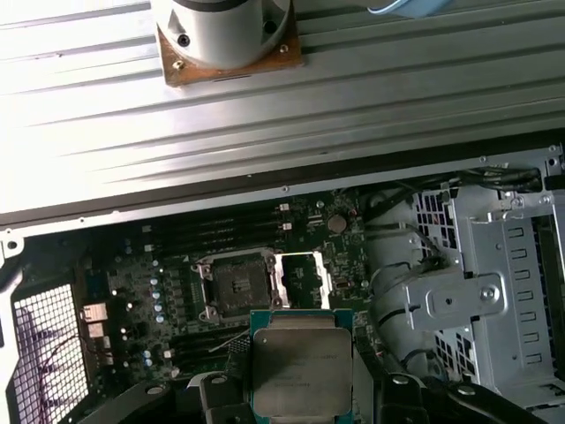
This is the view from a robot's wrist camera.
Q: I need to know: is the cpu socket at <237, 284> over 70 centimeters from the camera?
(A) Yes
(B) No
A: B
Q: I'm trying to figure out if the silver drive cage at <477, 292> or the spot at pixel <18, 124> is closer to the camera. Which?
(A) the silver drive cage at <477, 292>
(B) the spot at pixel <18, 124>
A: A
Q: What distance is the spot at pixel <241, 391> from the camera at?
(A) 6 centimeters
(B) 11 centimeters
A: B
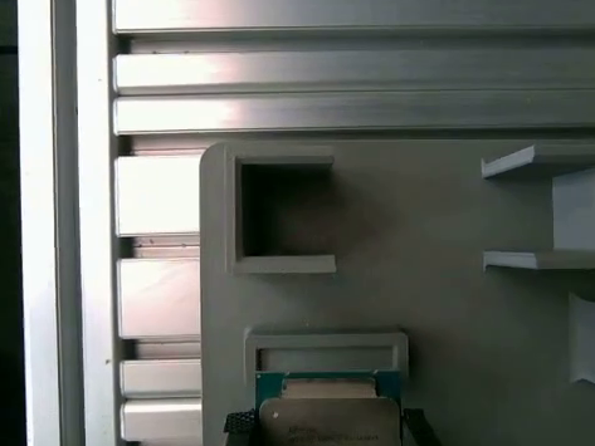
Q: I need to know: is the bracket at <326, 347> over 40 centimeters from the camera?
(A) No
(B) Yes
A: A
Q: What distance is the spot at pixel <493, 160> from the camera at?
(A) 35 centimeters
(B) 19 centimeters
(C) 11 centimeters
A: B
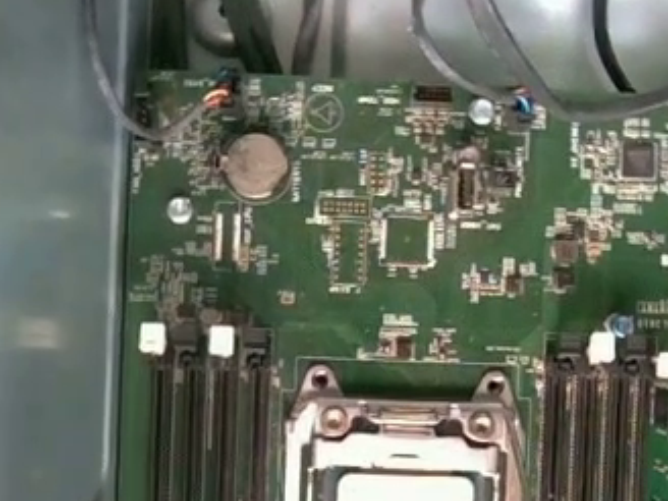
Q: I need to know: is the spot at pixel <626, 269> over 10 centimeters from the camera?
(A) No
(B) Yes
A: B
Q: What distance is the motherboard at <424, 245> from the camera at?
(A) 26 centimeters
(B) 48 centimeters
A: A
